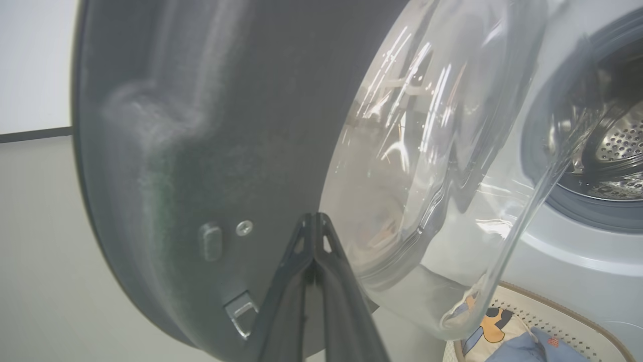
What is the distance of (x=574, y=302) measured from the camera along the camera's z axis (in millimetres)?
431

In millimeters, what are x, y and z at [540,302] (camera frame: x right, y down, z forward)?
(407, 237, 437)

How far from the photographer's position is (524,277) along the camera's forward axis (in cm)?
47.0

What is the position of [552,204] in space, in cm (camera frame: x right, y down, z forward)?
(38.0, 5.0, 39.1)

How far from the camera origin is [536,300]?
0.439m

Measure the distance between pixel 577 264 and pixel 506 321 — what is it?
0.536 feet

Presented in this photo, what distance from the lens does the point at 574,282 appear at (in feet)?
1.366

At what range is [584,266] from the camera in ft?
1.297

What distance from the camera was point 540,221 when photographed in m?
0.413

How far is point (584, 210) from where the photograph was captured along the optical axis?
36.9 cm

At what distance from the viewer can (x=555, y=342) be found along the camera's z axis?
423 mm
